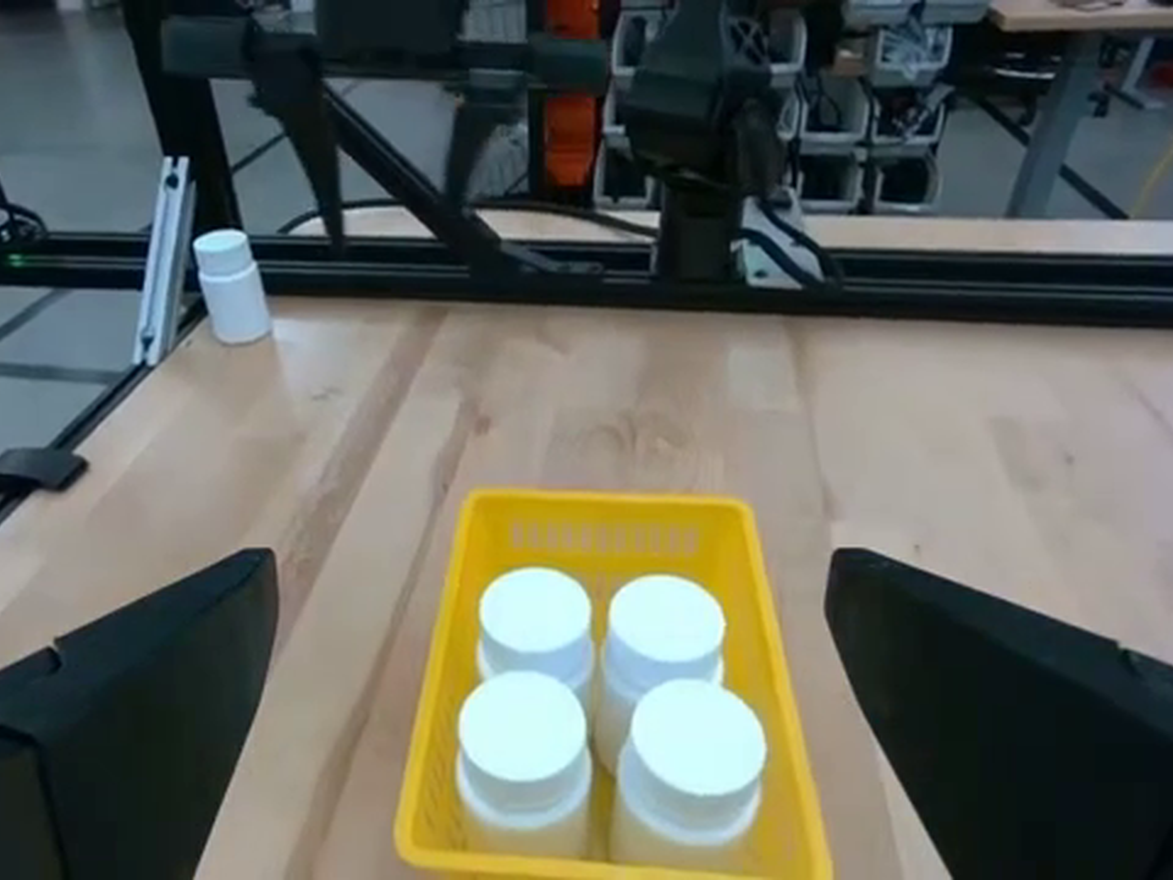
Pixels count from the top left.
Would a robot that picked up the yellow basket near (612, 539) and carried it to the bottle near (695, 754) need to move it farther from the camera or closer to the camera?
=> Closer
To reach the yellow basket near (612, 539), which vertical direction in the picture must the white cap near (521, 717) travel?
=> Up
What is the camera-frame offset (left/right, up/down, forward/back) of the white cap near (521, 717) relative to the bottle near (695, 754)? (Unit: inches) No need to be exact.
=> Left by 2 inches, up by 0 inches, forward by 0 inches
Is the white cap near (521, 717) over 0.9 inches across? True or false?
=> True
